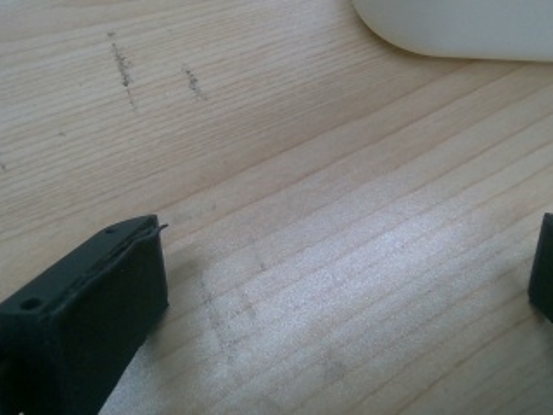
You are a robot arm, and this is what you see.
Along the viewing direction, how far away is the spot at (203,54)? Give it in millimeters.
Depth: 138 millimeters.
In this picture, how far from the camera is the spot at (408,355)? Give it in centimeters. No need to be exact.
It's 9 centimeters away.
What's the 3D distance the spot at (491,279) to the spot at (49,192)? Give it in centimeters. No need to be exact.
Straight line: 13 centimeters.
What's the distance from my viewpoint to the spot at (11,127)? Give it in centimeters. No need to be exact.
Depth: 13 centimeters.
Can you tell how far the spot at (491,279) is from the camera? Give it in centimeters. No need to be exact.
9 centimeters from the camera.
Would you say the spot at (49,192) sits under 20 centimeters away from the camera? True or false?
true
